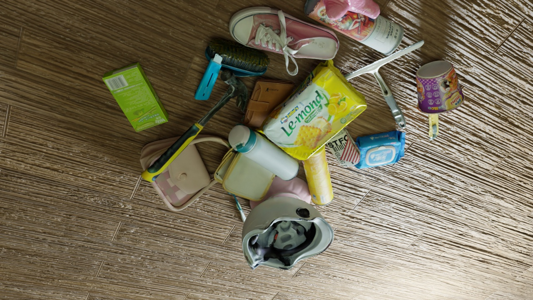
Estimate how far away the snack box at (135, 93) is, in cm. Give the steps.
Edge pixels: (119, 68), (152, 127)
Real span across the view ≈ 15.6 cm
Span in pixels = √((152 − 119)² + (127 − 68)²) = 68 px
Focal length ≈ 380 px
Depth = focal length × real span / span in pixels = 380 × 15.6 / 68 = 87.2 cm
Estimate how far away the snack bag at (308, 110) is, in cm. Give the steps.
Edge pixels: (275, 144), (347, 81)
Real span across the view ≈ 23.2 cm
Span in pixels = √((347 − 275)² + (144 − 81)²) = 96 px
Depth = focal length × real span / span in pixels = 380 × 23.2 / 96 = 91.8 cm
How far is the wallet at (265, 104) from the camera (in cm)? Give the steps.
Edge pixels: (287, 81), (246, 125)
Real span across the view ≈ 14.6 cm
Span in pixels = √((287 − 246)² + (125 − 81)²) = 60 px
Depth = focal length × real span / span in pixels = 380 × 14.6 / 60 = 92.5 cm
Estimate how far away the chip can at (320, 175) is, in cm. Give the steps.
Edge pixels: (314, 153), (324, 205)
Real span across the view ≈ 14.9 cm
Span in pixels = √((324 − 314)² + (205 − 153)²) = 53 px
Depth = focal length × real span / span in pixels = 380 × 14.9 / 53 = 106.8 cm
